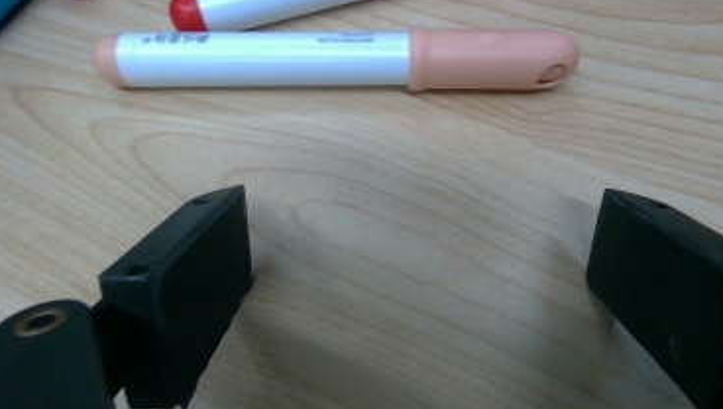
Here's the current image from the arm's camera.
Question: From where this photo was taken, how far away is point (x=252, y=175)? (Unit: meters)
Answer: 0.116 m

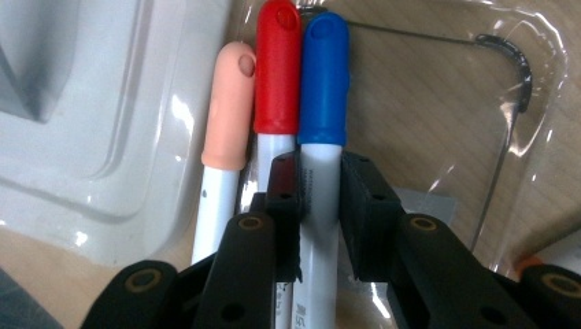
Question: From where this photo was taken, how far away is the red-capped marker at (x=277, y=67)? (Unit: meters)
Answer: 0.109 m

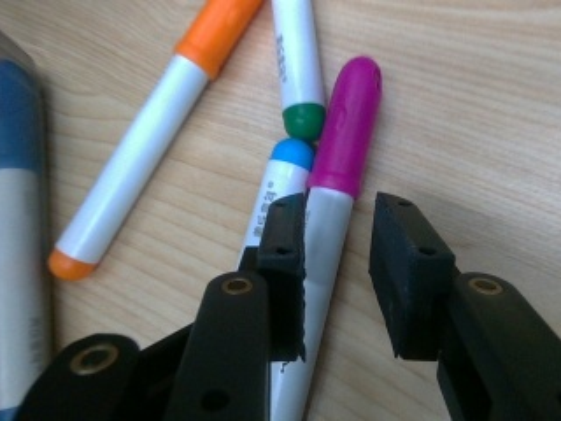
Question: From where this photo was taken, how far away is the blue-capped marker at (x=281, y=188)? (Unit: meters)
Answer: 0.122 m

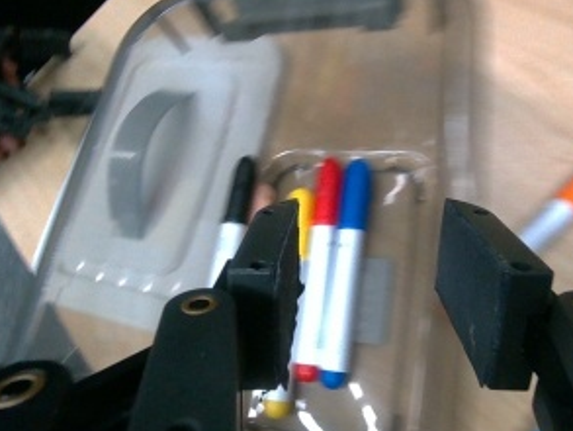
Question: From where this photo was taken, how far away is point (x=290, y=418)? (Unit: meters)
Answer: 0.247 m

